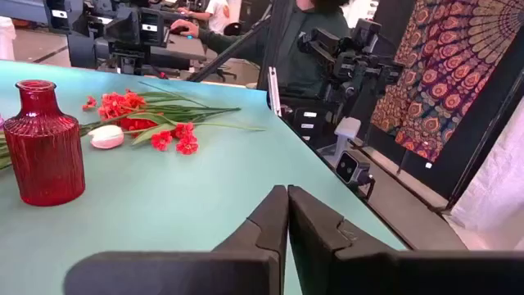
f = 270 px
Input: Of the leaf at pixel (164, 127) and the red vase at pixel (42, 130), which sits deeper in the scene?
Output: the leaf
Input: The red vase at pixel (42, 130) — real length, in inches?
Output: about 5.1 inches
